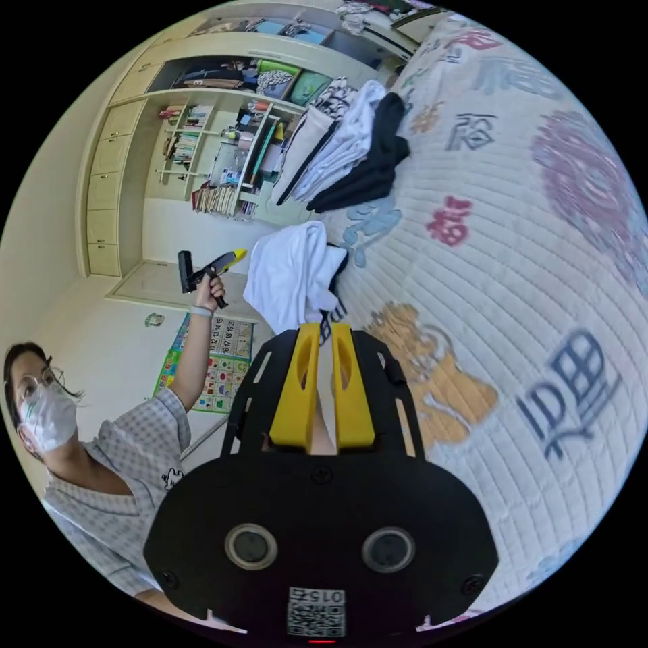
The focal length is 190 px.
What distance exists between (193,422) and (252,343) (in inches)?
32.08

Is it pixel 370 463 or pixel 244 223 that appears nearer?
pixel 370 463

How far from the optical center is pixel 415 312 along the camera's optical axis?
16.0cm

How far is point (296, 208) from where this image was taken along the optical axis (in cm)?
157.6

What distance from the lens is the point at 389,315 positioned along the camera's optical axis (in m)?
0.190

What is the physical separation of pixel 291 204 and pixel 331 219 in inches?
60.15

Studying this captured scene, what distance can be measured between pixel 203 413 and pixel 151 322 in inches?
37.54

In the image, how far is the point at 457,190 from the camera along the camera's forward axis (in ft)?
0.379

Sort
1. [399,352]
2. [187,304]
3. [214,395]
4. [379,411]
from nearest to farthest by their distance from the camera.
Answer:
[379,411] < [399,352] < [214,395] < [187,304]

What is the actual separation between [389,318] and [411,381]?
6.9 centimetres

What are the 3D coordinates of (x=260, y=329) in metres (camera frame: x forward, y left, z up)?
(1.749, 0.590, -0.008)

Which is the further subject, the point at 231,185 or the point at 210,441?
the point at 231,185

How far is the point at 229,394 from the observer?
1.134m

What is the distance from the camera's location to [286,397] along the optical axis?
2.85 inches

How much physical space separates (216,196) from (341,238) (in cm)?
159.2

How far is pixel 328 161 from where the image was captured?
0.739 feet

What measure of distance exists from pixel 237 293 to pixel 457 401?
2.240 meters

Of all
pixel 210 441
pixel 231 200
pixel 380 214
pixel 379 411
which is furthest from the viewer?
pixel 231 200

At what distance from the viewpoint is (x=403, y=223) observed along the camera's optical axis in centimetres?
18.1

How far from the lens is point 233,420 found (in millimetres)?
64

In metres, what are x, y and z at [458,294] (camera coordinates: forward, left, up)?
(0.122, -0.104, 0.026)

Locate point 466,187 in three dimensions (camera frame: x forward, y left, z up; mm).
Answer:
(106, -124, 121)

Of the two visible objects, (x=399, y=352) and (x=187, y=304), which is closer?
(x=399, y=352)
